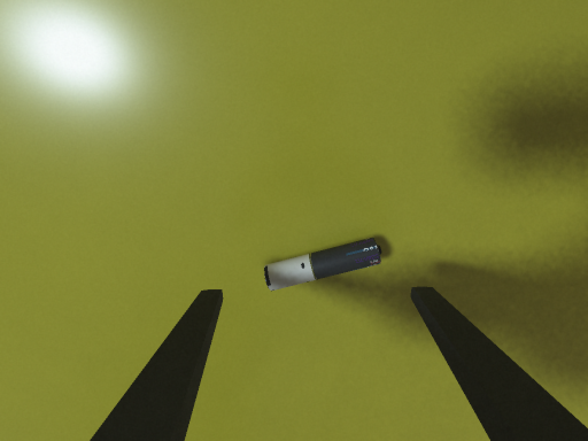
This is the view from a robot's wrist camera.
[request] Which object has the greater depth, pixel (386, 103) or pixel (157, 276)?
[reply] pixel (157, 276)
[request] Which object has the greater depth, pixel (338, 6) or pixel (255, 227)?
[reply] pixel (255, 227)
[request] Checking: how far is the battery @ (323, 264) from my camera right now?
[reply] roughly 11.5 cm
